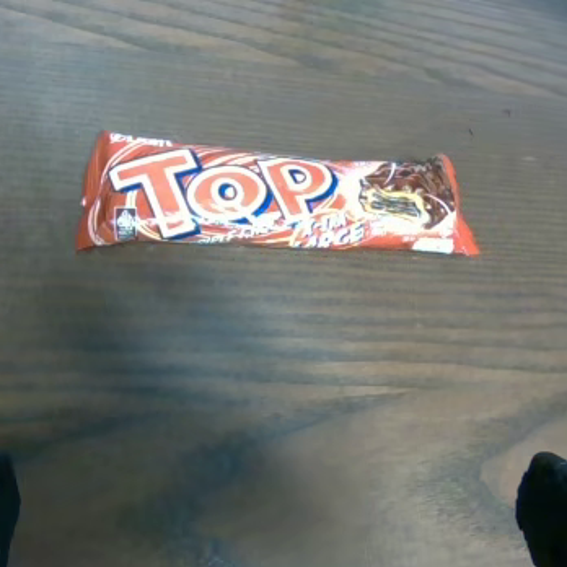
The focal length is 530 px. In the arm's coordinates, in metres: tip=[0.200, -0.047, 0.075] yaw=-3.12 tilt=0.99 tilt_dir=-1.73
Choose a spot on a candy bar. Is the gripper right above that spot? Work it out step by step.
Candy bar: pixel (269, 206)
Spot straight below the gripper: (188, 527)
Error right in the image ≈ 0.022 m
Error up in the image ≈ 0.121 m
Image right, in the arm's axes = (cos(yaw), sin(yaw)) = (cos(-3.12), sin(-3.12)) = (-1.000, -0.022)
Image up, in the arm's axes = (-sin(yaw), cos(yaw)) = (0.022, -1.000)
Move = error right × image right + error up × image up = 0.022 × (-1.000, -0.022) + 0.121 × (0.022, -1.000) = (-0.019, -0.121) m
New position = tip + move = (0.200, -0.047) + (-0.019, -0.121) = (0.181, -0.168) m
Distance to move = √((-0.019)² + (-0.121)²) = 0.122 m
Lined up (within 0.02 m)? 0.122 ≥ 0.02, so no
